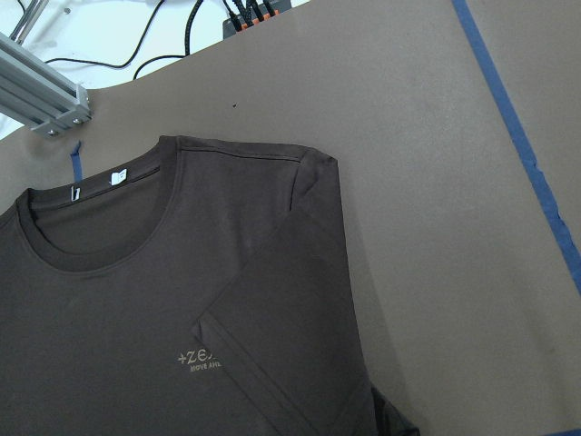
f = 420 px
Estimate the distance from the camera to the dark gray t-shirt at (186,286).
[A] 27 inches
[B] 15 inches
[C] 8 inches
B

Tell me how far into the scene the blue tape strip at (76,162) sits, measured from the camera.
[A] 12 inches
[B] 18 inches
B

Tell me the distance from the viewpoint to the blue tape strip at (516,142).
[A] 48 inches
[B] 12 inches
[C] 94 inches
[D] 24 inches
B

